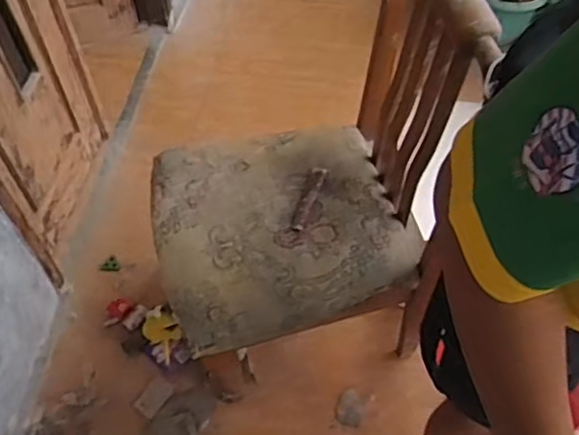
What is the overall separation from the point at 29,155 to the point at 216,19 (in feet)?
2.543

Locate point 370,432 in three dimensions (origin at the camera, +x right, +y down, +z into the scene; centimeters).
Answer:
(16.7, 44.1, 133.5)

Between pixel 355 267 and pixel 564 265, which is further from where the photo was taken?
pixel 355 267

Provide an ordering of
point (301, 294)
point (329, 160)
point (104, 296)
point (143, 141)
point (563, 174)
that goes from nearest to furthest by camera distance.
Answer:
point (563, 174), point (301, 294), point (329, 160), point (104, 296), point (143, 141)

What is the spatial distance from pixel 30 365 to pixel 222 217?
53.8 centimetres

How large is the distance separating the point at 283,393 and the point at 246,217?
42.4 centimetres

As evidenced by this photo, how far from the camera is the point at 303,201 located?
1.187m

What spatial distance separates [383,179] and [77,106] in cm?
78.8

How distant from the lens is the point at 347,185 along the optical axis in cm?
119.3

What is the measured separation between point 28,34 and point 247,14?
0.769 meters

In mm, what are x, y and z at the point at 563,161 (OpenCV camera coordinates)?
(133, -27, 308)

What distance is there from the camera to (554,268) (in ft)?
1.173

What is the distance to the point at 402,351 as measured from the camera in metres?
1.376

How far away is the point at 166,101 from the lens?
1812 millimetres

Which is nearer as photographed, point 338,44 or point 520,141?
point 520,141

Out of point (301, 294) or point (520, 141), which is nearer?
point (520, 141)

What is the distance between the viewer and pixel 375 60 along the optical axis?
1139 millimetres

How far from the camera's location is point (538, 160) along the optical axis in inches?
12.67

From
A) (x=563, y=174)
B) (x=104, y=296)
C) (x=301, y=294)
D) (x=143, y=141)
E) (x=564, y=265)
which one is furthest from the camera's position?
(x=143, y=141)

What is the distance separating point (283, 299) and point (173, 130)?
2.766 feet

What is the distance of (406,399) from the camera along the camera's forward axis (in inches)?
54.76

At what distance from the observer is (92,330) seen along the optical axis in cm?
143.2

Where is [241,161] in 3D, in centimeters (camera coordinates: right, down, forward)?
(-9.1, -10.7, 122.9)
